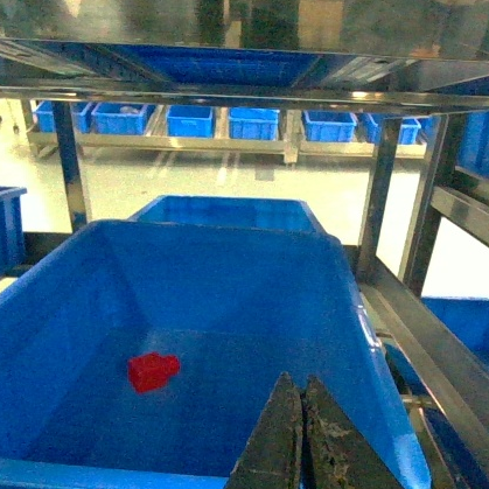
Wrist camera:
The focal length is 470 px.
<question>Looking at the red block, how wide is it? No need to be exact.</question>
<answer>Approximately 44 millimetres</answer>
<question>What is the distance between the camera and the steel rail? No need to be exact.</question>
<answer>Approximately 819 millimetres</answer>
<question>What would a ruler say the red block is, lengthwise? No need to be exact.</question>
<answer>Approximately 65 millimetres</answer>
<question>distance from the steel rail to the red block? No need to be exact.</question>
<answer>Approximately 614 millimetres</answer>
